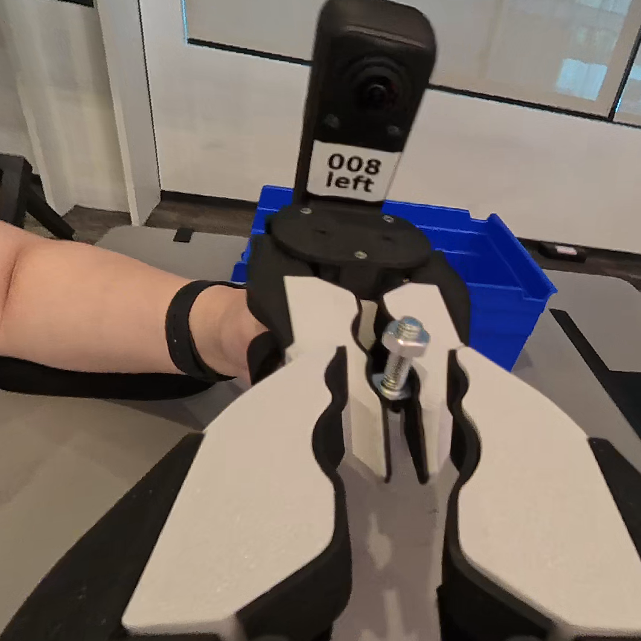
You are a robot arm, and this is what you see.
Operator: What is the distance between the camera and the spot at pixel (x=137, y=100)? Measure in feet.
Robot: 8.6 ft
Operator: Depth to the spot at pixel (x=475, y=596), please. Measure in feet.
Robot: 0.2 ft
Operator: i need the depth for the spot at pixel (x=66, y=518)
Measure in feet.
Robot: 1.0 ft
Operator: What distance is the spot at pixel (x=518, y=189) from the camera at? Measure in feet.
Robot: 9.3 ft
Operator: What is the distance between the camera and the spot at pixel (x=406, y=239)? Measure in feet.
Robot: 0.8 ft
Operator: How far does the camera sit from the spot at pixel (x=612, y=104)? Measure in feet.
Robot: 8.8 ft
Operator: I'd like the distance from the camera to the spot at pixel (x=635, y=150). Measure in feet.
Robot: 8.9 ft
